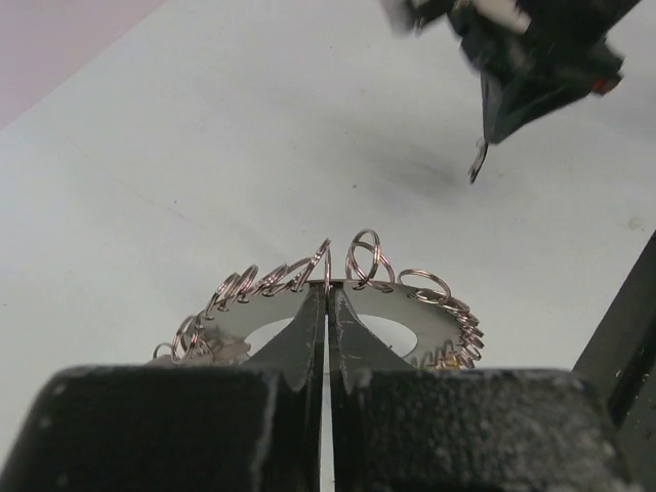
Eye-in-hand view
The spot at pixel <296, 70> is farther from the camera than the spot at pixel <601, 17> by 0.294 metres.
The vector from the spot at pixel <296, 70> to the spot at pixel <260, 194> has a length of 0.187 metres.
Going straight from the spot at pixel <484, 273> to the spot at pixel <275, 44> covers 0.401 metres.
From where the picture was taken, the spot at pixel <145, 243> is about 0.414 metres away.
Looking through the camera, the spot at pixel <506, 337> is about 0.325 metres away.
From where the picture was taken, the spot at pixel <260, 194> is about 0.423 metres away.
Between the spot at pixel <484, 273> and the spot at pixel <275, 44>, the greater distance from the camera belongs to the spot at pixel <275, 44>.
